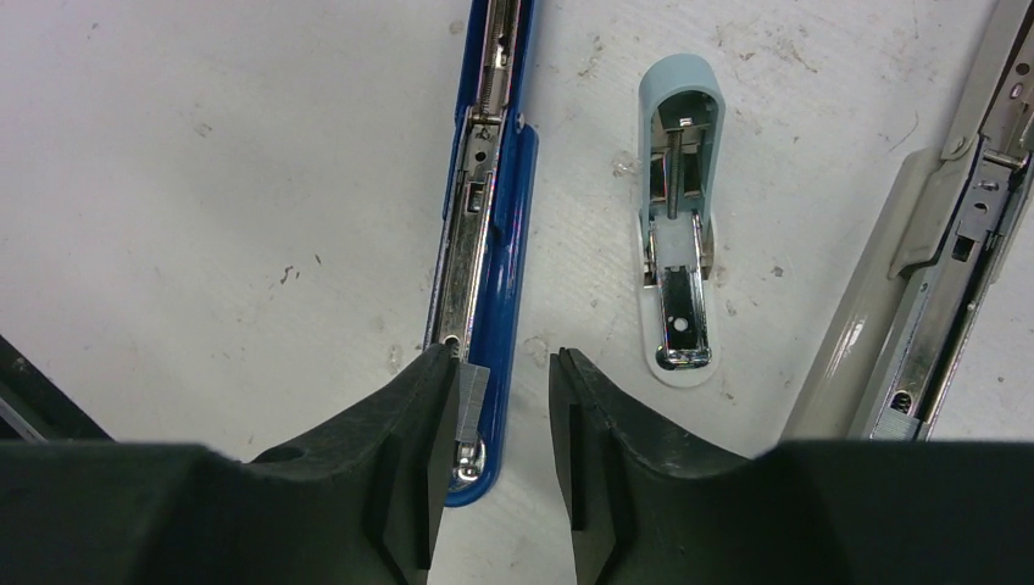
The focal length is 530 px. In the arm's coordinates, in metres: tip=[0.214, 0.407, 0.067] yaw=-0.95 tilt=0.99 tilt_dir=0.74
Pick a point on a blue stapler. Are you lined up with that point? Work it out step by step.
Blue stapler: pixel (476, 295)
Where the gripper would land if lowered straight down: (532, 354)
Error right in the image ≈ -0.016 m
Error up in the image ≈ 0.022 m
Image right, in the arm's axes = (cos(yaw), sin(yaw)) = (cos(-0.95), sin(-0.95)) = (0.582, -0.813)
Image up, in the arm's axes = (-sin(yaw), cos(yaw)) = (0.813, 0.582)
Move = error right * image right + error up * image up = -0.016 * (0.582, -0.813) + 0.022 * (0.813, 0.582) = (0.009, 0.026) m
Goal = tip + move = (0.214, 0.407) + (0.009, 0.026) = (0.223, 0.433) m
Length of the move = sqrt(0.009^2 + 0.026^2) = 0.028 m
Lined up (within 0.02 m)? 0.028 >= 0.02, so no
